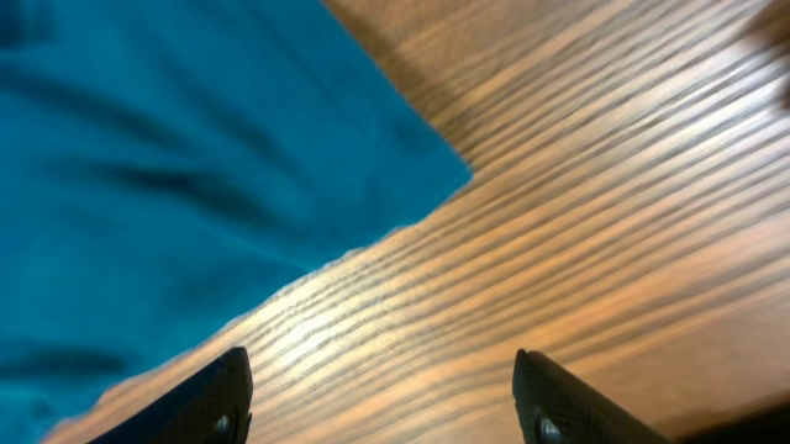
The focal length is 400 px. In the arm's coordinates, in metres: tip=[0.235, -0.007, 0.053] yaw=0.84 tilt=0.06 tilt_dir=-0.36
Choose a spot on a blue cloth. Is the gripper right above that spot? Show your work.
Blue cloth: at (220, 154)
Spot straight below the gripper: (388, 229)
Error right in the picture ≈ -0.059 m
Error up in the picture ≈ 0.030 m
Picture right, in the arm's axes = (cos(yaw), sin(yaw)) = (cos(0.84), sin(0.84)) = (0.667, 0.745)
Picture up, in the arm's axes = (-sin(yaw), cos(yaw)) = (-0.745, 0.667)
Move = error right × picture right + error up × picture up = -0.059 × (0.667, 0.745) + 0.030 × (-0.745, 0.667) = (-0.062, -0.024) m
Goal = tip + move = (0.235, -0.007) + (-0.062, -0.024) = (0.173, -0.031) m
Distance to move = √((-0.062)² + (-0.024)²) = 0.066 m
Lined up (within 0.02 m)? 0.066 ≥ 0.02, so no
